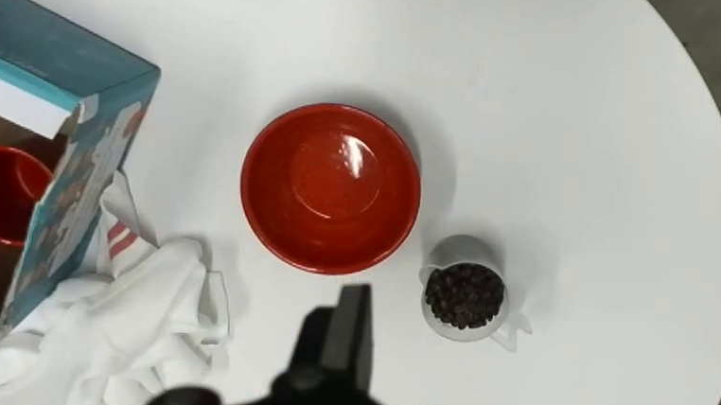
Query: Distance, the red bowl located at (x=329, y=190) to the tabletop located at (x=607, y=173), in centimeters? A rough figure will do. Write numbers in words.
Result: twenty-seven centimetres
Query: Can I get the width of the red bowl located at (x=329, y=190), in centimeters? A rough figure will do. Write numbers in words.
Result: sixteen centimetres
